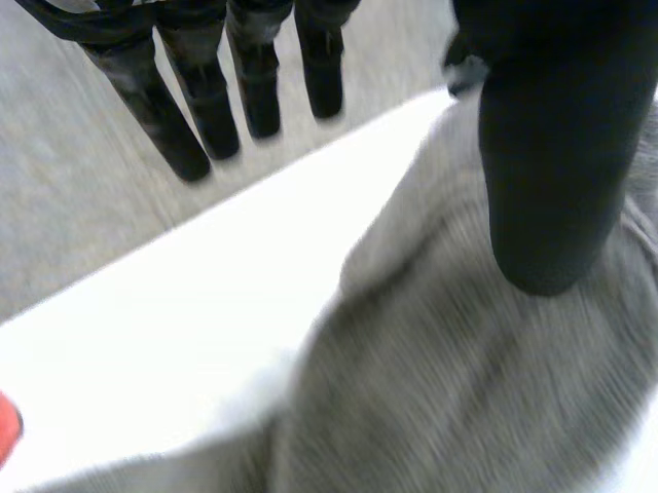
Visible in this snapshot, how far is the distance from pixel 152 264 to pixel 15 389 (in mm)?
208

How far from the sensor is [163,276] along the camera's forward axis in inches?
19.53

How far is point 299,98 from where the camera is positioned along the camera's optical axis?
0.732 meters

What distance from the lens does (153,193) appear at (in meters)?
0.618

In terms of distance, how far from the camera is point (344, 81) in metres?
0.779

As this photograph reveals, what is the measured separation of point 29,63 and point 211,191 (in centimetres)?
28.2

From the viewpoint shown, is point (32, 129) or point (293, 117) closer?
point (32, 129)

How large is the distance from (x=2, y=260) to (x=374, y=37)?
71.8cm

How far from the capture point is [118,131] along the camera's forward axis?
1.873ft

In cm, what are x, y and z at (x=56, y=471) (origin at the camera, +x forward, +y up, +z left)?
(27.1, -15.0, 18.5)

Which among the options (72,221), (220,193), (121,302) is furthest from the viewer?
(220,193)

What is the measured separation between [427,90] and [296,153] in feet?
1.196

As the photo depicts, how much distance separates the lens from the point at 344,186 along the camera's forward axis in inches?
25.02

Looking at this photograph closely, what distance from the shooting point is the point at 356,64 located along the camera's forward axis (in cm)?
78.1

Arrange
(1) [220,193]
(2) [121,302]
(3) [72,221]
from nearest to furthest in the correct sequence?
(2) [121,302] < (3) [72,221] < (1) [220,193]

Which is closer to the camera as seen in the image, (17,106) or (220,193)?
(17,106)

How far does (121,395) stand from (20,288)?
340mm

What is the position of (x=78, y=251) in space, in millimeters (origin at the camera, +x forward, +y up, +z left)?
(573, -2, 360)

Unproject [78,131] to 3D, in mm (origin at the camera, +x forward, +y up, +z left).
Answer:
(542, 160, 341)

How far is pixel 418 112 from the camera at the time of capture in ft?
2.866

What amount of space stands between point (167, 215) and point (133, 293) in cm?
19.3

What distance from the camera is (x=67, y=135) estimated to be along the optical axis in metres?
0.535
